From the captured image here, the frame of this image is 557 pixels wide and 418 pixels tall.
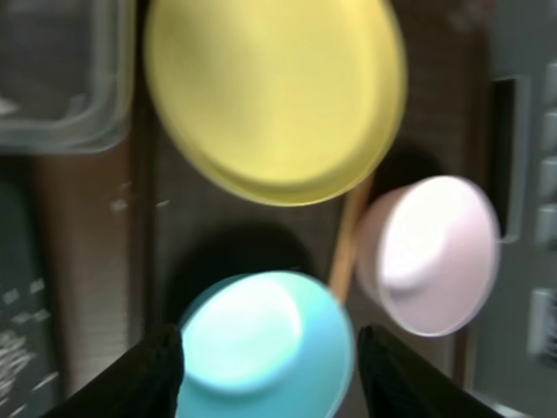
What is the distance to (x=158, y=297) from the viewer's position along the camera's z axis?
0.787 feet

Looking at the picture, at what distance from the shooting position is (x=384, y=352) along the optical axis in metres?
0.077

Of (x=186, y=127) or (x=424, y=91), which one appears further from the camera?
(x=424, y=91)

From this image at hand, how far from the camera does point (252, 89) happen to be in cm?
25.9

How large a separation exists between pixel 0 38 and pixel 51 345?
172 millimetres

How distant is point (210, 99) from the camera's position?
0.246 meters

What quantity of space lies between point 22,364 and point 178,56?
0.667 ft

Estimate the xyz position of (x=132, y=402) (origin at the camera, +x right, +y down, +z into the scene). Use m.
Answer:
(-0.027, 0.035, 0.068)

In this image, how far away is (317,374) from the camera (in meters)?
0.261

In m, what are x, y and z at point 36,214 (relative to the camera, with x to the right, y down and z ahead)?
(-0.137, 0.003, 0.208)

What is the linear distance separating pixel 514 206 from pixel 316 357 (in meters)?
0.222

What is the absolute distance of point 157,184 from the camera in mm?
235

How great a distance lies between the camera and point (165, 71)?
0.751 feet

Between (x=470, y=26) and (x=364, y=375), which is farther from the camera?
(x=470, y=26)

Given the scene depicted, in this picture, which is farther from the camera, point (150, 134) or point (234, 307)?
point (234, 307)

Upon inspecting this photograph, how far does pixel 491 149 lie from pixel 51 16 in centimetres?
36.4

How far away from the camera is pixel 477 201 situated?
295 mm

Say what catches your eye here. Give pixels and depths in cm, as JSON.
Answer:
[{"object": "blue bowl", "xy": [260, 338], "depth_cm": 26.7}]
